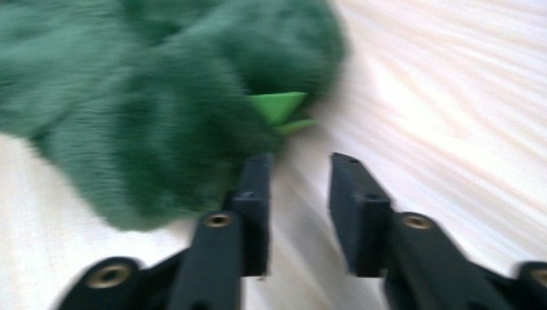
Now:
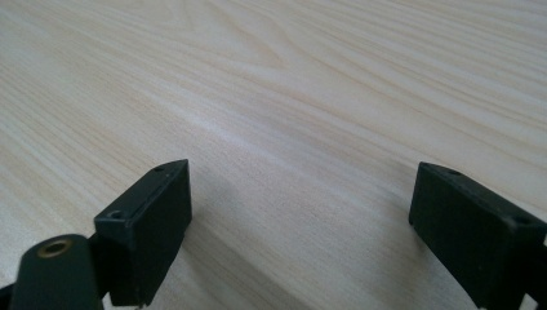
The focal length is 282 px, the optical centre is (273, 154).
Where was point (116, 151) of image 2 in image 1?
[307, 198]
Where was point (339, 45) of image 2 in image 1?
[536, 122]
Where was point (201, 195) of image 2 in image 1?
hidden
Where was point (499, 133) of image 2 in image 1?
out of view
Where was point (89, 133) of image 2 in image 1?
[283, 175]
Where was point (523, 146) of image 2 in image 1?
out of view
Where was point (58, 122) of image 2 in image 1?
hidden
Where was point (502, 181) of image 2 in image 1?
out of view
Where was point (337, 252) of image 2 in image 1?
out of view
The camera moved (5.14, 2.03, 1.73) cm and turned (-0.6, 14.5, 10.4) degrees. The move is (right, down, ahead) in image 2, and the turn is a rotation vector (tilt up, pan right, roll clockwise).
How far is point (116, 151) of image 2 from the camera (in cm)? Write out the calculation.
Match in image 1: (307, 198)
Lens distortion: small
Without the rotation = (307, 198) rotated by (0.6, -14.5, -10.4) degrees = (243, 195)
Shift in x = 243 − 116 = 127 px
Pixels from centre = 243 − 273 = -30 px
Depth = (focal length × move right − pixels from centre × move ahead) / shift = (282 × 5.14 − (-30) × 1.73) / 127 = (1449.48 − (-51.9)) / 127 = 1501.38 / 127 = 11.8 cm
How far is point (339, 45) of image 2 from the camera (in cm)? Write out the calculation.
Match in image 1: (536, 122)
Lens distortion: small
Without the rotation = (536, 122) rotated by (0.6, -14.5, -10.4) degrees = (419, 91)
Shift in x = 419 − 339 = 80 px
Pixels from centre = 419 − 273 = 146 px
Depth = (focal length × move right − pixels from centre × move ahead) / shift = (282 × 5.14 − 146 × 1.73) / 80 = (1449.48 − 252.58) / 80 = 1196.9 / 80 = 15.0 cm
